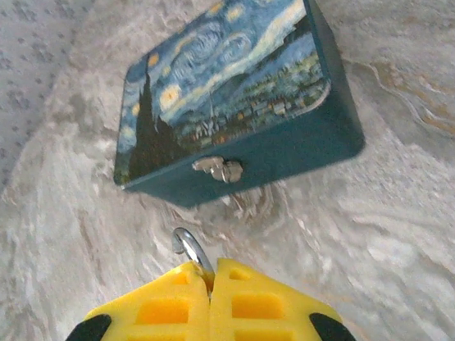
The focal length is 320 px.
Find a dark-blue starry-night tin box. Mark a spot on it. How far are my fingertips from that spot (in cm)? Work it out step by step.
Where the fingertips would meet: at (209, 278), depth ≈ 9.3 cm
Dark-blue starry-night tin box: at (238, 104), depth ≈ 19.4 cm
Forward = object depth - fingertip depth = 19.4 - 9.3 = 10.1 cm
Right of the fingertips ≈ 1.9 cm
Down from the fingertips ≈ -6.8 cm
Distance = √(forward² + right² + down²) = √(10.1² + 1.9² + (-6.8)²) = 12.3 cm
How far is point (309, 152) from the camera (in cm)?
20.3
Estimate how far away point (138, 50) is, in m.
0.471
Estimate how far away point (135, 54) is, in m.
0.474
